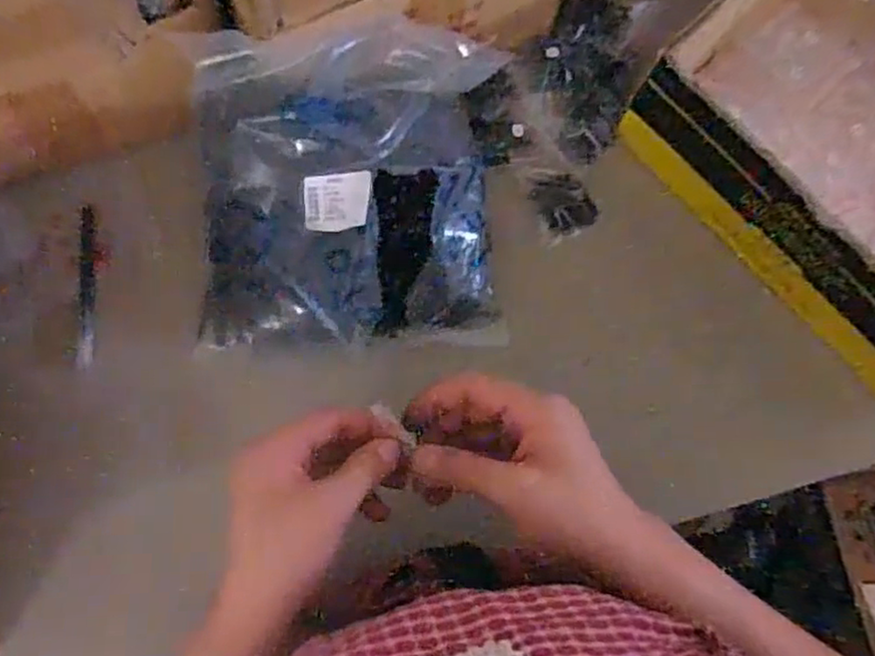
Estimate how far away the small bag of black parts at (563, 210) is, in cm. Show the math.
Opposite edges: (541, 170), (575, 234)
Physical span ≈ 5.6 cm
Apparent span = √((575 - 541)² + (234 - 170)²) = 72 px
Focal length ≈ 660 px
Depth = focal length · physical span / apparent span = 660 · 5.6 / 72 = 51.3 cm
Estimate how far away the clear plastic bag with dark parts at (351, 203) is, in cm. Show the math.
Opposite edges: (351, 29), (351, 343)
Physical span ≈ 22.3 cm
Apparent span = 343 - 29 = 314 px
Depth = focal length · physical span / apparent span = 660 · 22.3 / 314 = 46.9 cm
